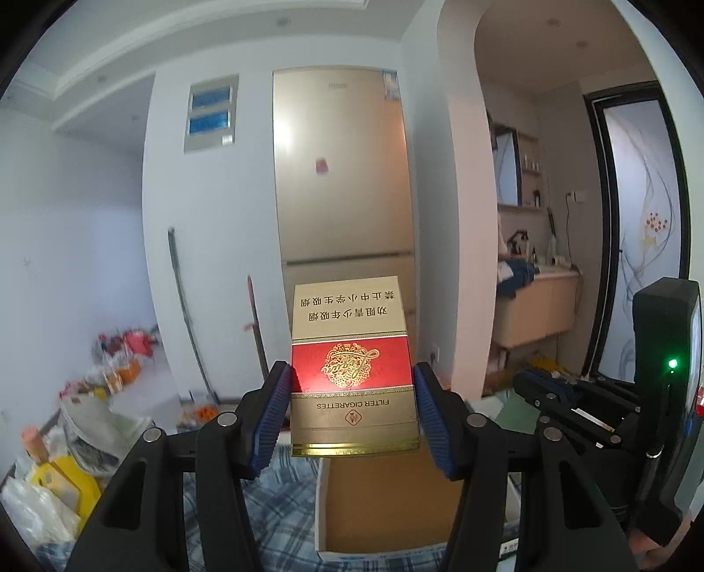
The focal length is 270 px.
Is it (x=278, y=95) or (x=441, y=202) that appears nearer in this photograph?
(x=278, y=95)

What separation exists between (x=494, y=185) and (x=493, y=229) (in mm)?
225

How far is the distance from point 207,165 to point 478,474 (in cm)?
169.1

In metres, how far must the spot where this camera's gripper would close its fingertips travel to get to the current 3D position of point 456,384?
1.435

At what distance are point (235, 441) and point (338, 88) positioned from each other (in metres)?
1.168

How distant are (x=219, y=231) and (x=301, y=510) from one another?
1.450 meters

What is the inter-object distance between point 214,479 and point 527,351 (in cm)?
246.3

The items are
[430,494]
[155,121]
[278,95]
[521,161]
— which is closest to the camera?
[430,494]

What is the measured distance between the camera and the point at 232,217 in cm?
136.8

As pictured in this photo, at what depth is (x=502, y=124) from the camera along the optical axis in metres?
1.446

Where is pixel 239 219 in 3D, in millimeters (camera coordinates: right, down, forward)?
(-629, -431, 1379)

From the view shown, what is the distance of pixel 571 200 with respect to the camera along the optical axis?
4.679 feet

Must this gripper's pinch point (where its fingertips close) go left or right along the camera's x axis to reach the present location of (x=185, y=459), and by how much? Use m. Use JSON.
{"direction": "left", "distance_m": 0.051}

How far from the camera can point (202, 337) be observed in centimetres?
149.5

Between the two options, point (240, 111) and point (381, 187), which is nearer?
point (381, 187)

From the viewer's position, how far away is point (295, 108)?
0.843 metres

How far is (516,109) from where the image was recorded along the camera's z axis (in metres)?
1.436

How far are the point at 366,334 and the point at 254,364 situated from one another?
1.645 meters

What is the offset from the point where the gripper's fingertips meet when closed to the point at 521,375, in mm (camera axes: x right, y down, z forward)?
(135, 28, 47)

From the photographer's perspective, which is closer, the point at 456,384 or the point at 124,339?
the point at 456,384

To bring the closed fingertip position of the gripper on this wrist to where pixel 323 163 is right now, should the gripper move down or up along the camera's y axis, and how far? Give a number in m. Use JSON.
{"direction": "up", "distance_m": 0.532}

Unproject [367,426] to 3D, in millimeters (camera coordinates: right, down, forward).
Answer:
(7, 55, 105)

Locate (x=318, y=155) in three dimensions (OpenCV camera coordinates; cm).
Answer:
(-12.4, -52.8, 90.5)

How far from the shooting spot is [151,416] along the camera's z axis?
4.539 feet

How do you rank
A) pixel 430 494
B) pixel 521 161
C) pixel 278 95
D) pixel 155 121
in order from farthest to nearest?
1. pixel 521 161
2. pixel 155 121
3. pixel 278 95
4. pixel 430 494

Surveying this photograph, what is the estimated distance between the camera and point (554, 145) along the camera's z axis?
1.433m

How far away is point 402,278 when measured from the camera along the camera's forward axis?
107.2cm
